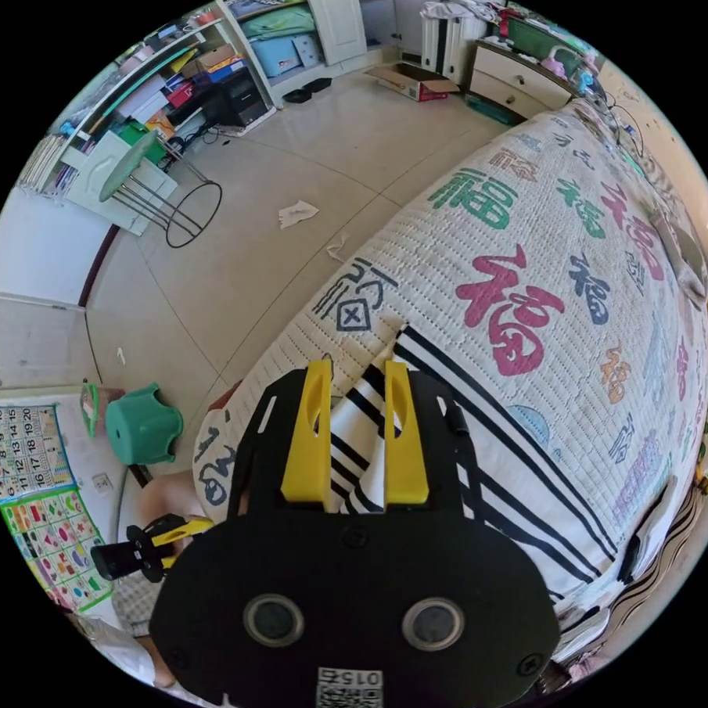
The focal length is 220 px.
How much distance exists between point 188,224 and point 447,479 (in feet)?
4.583

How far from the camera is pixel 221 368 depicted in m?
0.758

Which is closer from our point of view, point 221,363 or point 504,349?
point 504,349

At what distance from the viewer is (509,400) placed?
6.53 inches

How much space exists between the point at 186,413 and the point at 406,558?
107.1 cm

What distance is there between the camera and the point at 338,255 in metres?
0.720

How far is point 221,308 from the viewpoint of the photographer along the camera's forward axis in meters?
0.774

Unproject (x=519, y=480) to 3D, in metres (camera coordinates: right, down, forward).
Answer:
(0.164, 0.123, 0.157)

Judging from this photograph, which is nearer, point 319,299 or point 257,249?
point 319,299

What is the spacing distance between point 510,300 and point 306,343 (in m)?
0.201

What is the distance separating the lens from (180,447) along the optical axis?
2.542 feet

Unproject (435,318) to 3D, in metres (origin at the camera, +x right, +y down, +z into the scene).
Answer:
(0.071, -0.032, 0.183)

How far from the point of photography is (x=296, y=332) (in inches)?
8.52

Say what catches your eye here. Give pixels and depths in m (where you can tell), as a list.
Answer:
- t-shirt (483, 425): 0.167 m
- round metal-legged stool (127, 168)
- quilt (530, 245): 0.178 m
- green plastic stool (143, 429)

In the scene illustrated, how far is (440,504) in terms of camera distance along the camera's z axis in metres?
0.052

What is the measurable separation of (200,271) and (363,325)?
3.231ft

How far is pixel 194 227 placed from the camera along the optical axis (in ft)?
2.745

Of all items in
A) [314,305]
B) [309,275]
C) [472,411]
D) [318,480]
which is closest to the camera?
[318,480]
